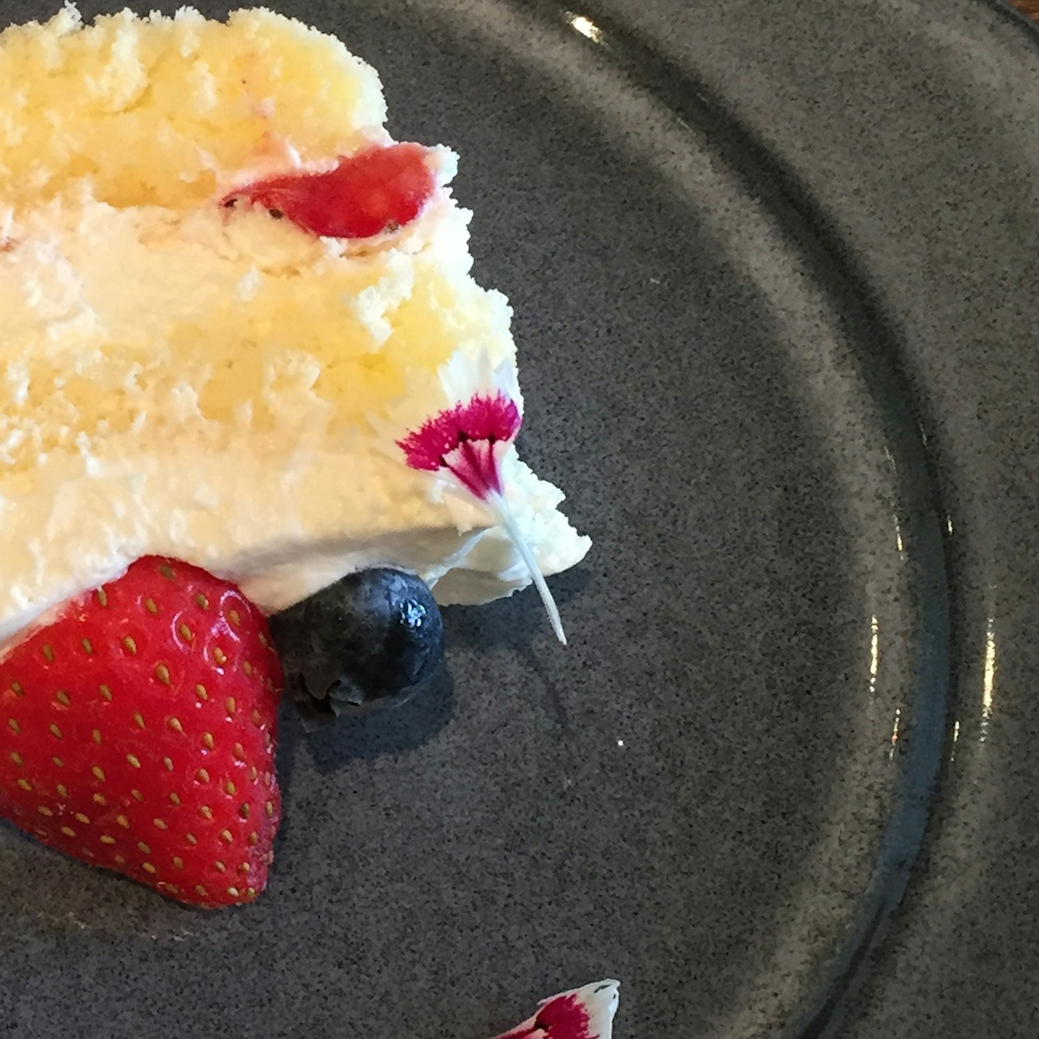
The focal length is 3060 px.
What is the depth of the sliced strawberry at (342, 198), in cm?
33.5
